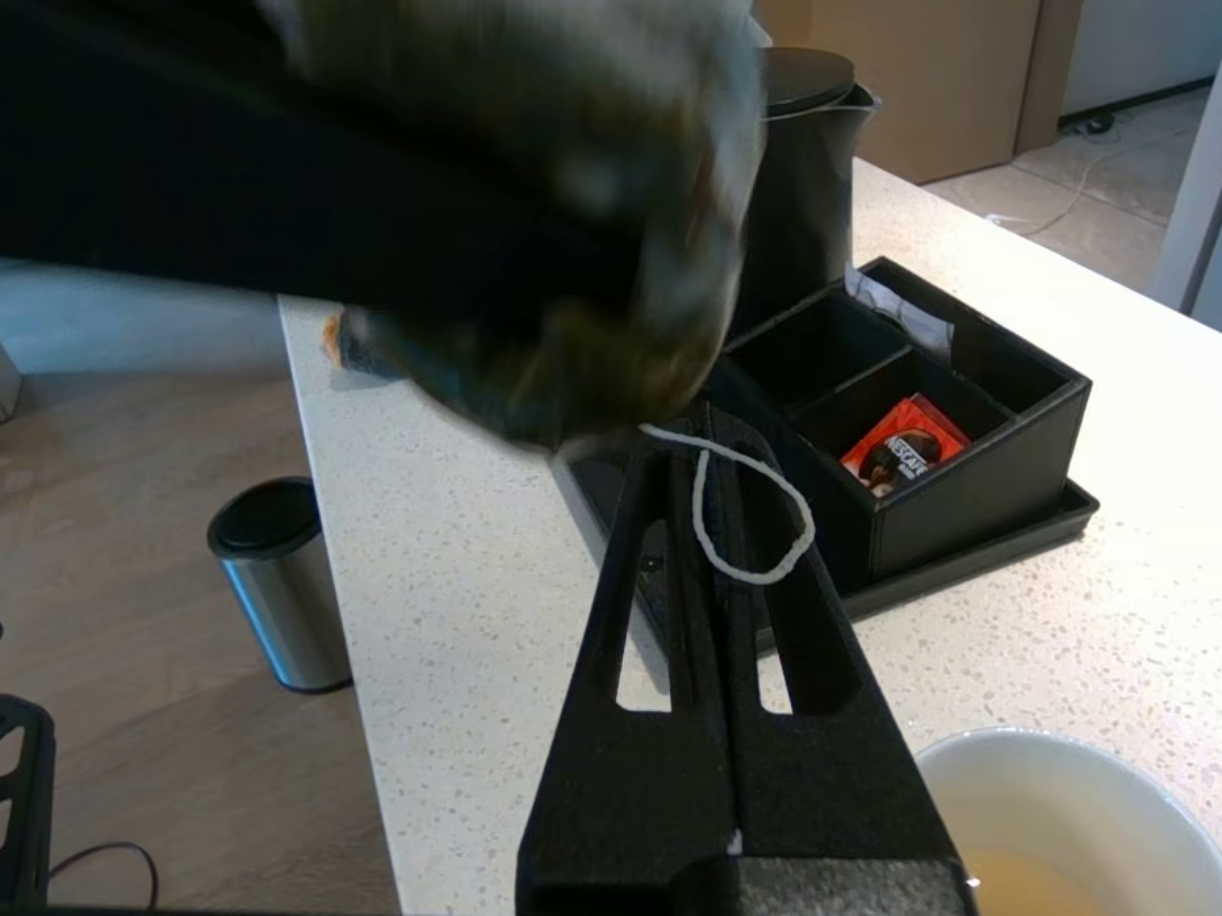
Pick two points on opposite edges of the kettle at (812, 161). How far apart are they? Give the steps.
Actual size ≈ 14.8 cm
Edge pixels: (794, 306), (826, 52)
Apparent size = √((826 − 794)² + (306 − 52)²) = 256 px
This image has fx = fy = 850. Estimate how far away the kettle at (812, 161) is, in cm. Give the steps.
Depth = focal length × actual size ÷ apparent size = 850 × 14.8 ÷ 256 = 49.1 cm
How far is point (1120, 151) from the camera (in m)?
2.518
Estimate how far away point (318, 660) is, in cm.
145.4
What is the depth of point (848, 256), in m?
0.538
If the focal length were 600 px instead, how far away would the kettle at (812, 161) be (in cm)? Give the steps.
Depth = focal length × actual size ÷ apparent size = 600 × 14.8 ÷ 256 = 34.7 cm
